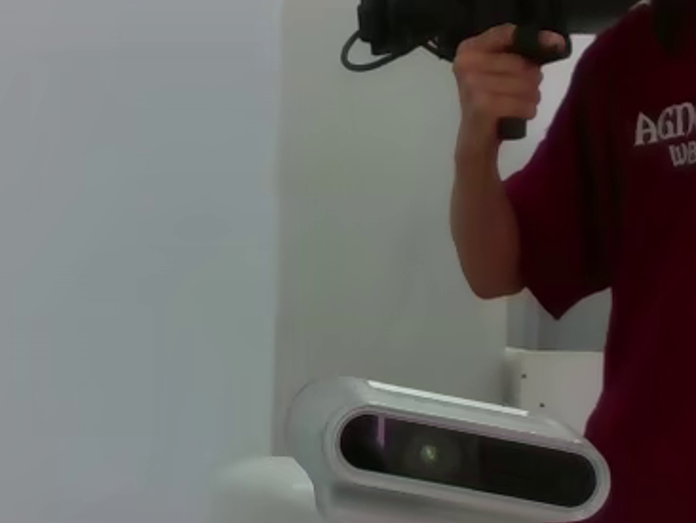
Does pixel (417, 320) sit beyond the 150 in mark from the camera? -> no
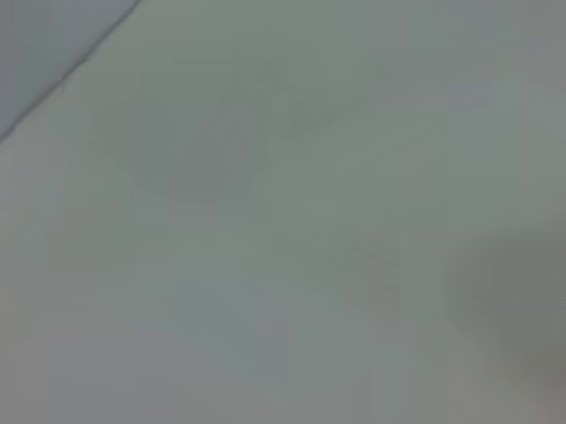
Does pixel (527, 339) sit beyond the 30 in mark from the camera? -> no
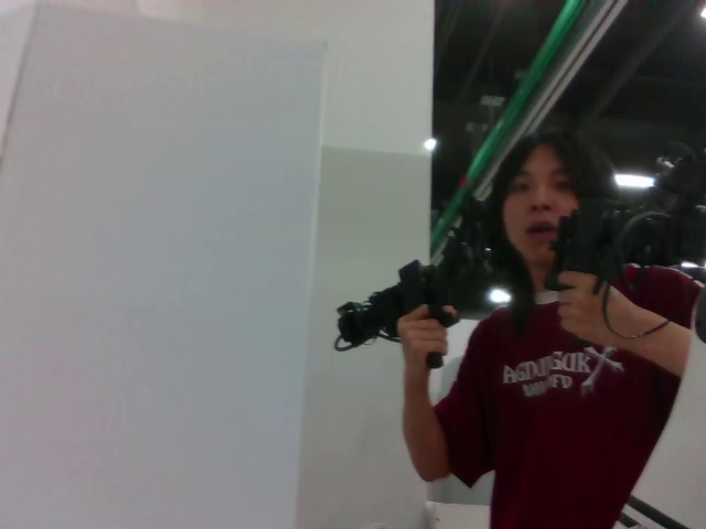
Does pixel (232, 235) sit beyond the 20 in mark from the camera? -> yes
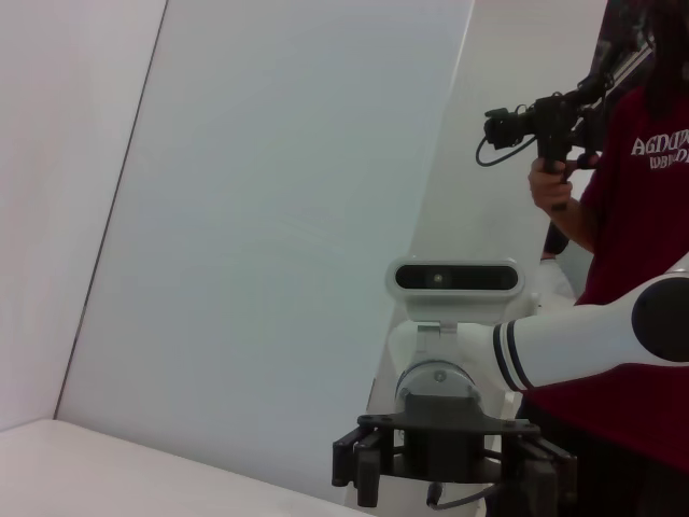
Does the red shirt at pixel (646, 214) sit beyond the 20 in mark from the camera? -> yes
